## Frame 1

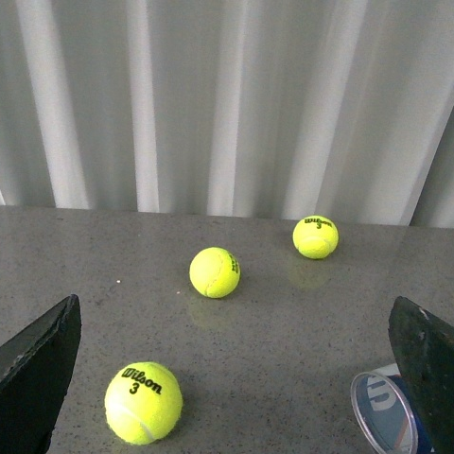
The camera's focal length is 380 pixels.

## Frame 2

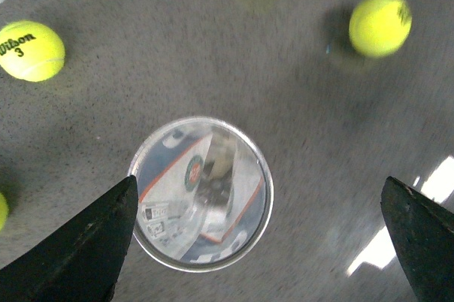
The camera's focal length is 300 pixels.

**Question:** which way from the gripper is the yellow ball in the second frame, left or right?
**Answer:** Left

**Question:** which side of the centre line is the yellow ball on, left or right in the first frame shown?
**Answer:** Left

